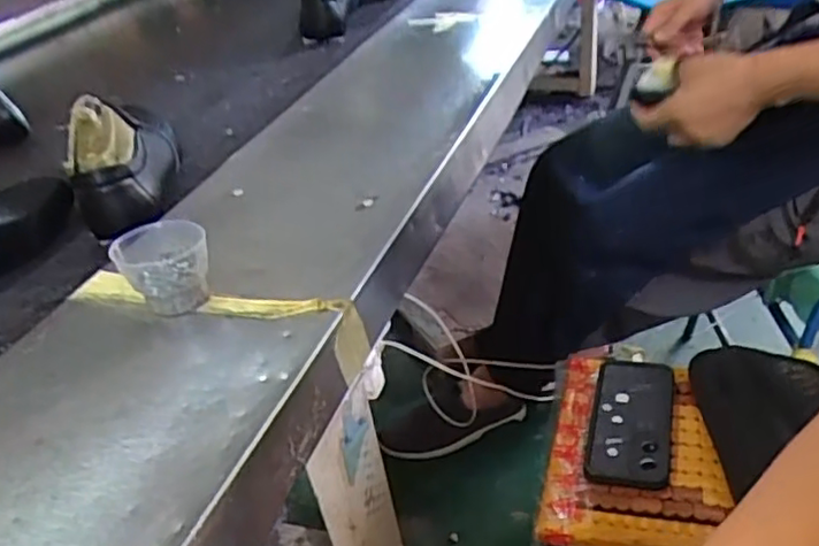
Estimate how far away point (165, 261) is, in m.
0.507
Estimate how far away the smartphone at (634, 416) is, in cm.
74.9
